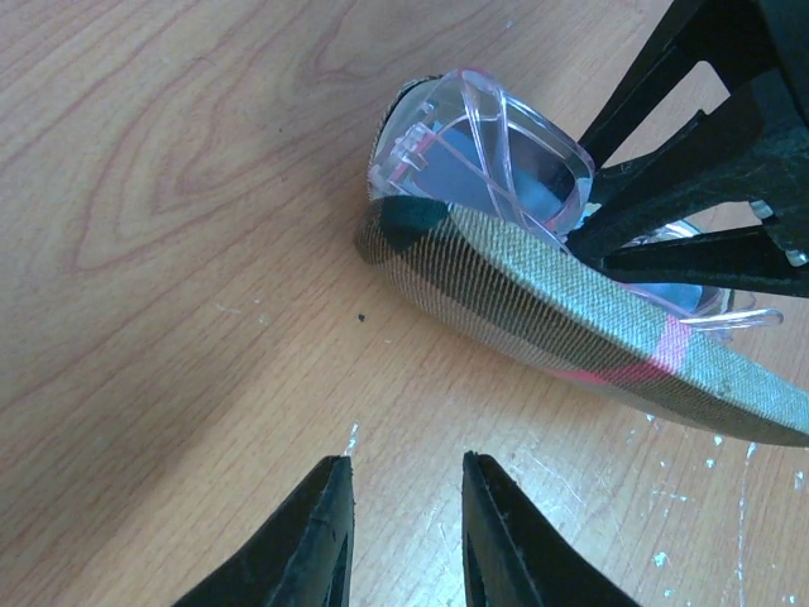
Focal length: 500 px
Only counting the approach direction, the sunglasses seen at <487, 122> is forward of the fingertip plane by 6.9 centimeters.
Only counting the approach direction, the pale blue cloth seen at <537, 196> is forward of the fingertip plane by 7.0 centimeters.
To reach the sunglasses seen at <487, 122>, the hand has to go right.
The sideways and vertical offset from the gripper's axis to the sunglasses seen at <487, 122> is 2.1 centimeters to the right and 6.1 centimeters up.
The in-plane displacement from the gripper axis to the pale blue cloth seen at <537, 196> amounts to 3.7 centimeters to the right and 4.0 centimeters up.
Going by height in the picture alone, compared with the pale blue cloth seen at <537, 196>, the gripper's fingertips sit lower.
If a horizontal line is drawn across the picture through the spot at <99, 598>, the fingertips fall above it.
